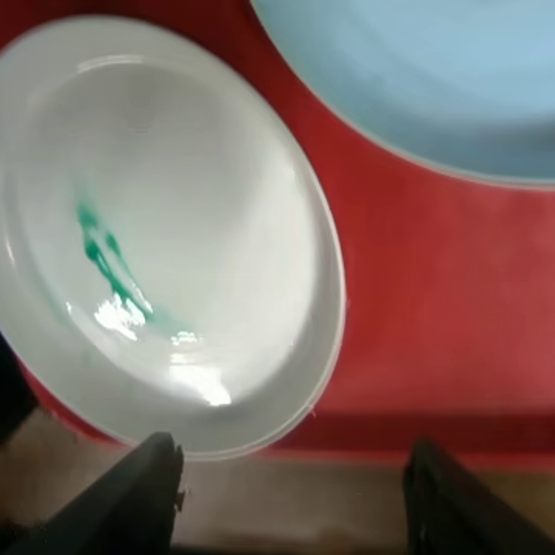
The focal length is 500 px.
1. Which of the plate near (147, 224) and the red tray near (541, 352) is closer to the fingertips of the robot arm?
red tray
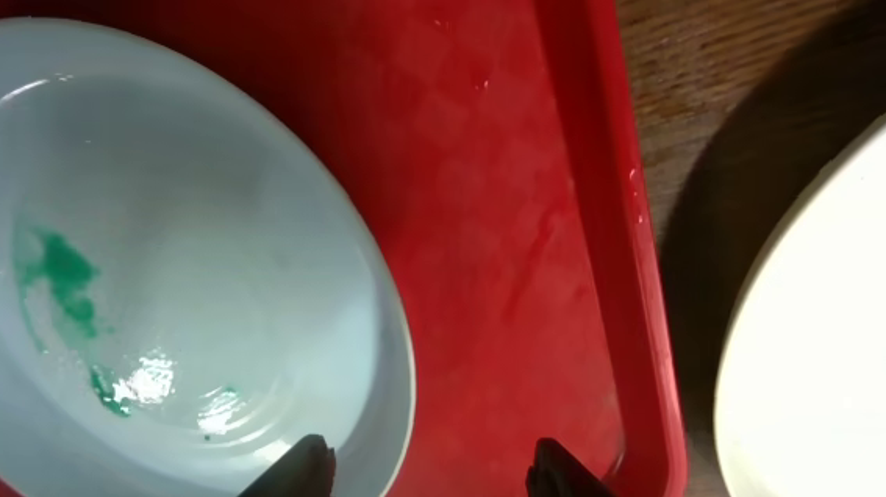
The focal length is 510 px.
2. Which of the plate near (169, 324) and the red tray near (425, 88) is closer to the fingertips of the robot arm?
red tray
